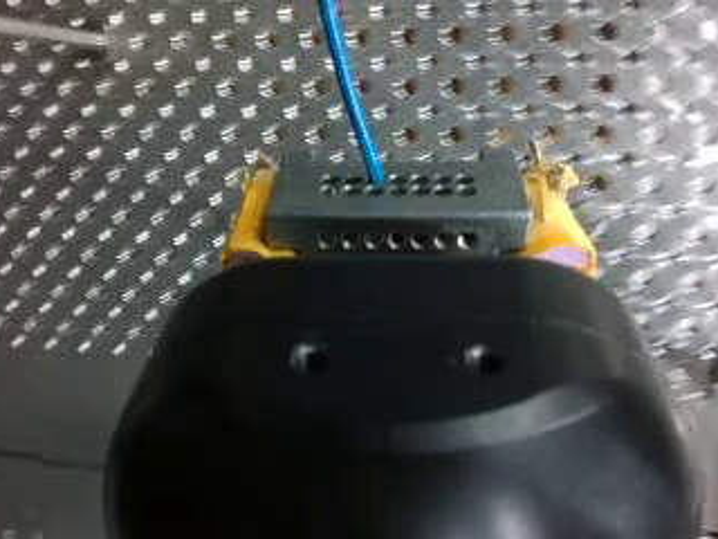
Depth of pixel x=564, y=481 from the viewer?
6.8 centimeters
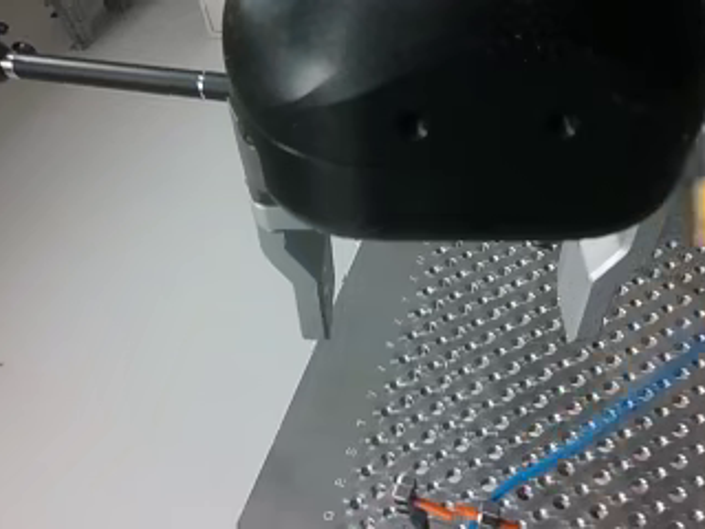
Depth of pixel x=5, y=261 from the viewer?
166.2 centimeters
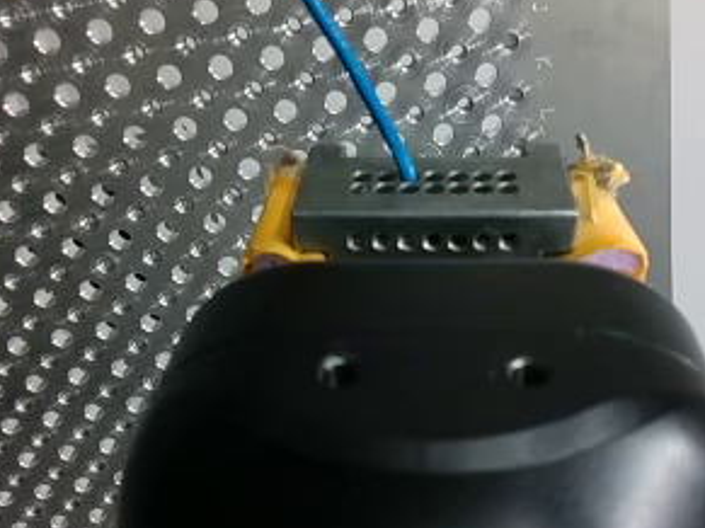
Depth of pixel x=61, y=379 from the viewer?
34.4 centimeters
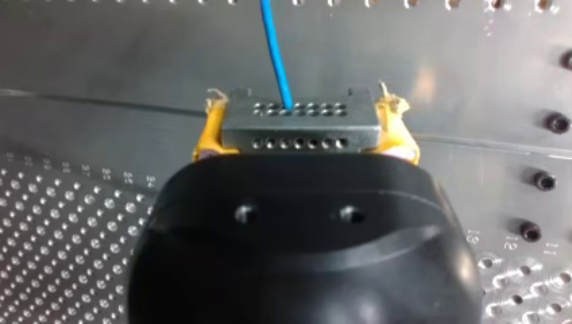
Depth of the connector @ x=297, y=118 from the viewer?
12.3 centimeters
